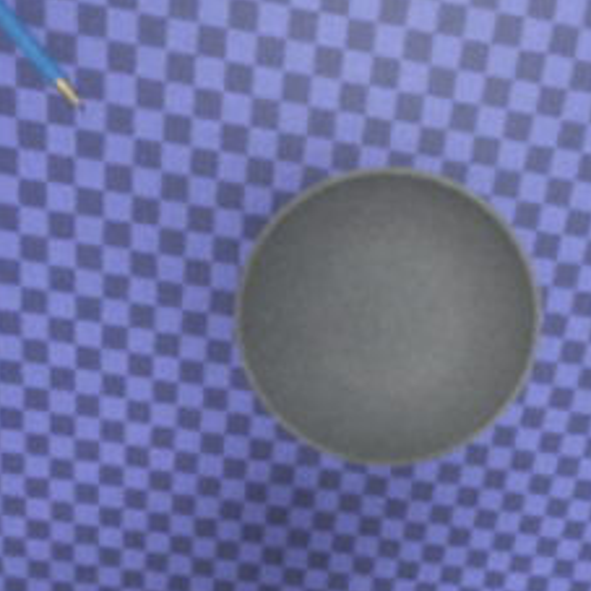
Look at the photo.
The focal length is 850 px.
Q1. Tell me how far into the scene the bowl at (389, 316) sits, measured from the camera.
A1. Approx. 42.9 centimeters

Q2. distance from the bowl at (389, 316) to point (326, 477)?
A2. Approx. 9.8 centimeters

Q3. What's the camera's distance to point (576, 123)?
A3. Approx. 40.5 centimeters

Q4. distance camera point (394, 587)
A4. Approx. 47.0 centimeters

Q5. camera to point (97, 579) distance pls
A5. Approx. 48.2 centimeters

